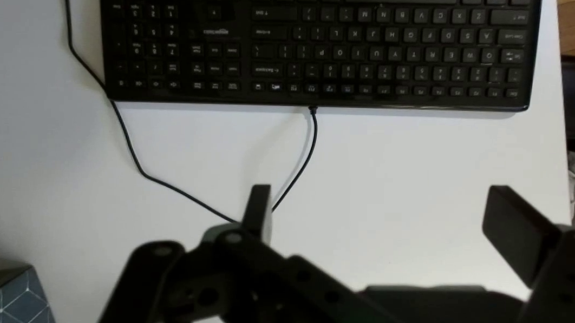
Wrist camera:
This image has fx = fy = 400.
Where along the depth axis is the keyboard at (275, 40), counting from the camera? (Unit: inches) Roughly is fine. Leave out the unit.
16
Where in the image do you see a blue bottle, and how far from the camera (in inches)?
no blue bottle visible
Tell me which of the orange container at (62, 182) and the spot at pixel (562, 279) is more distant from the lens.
not in frame
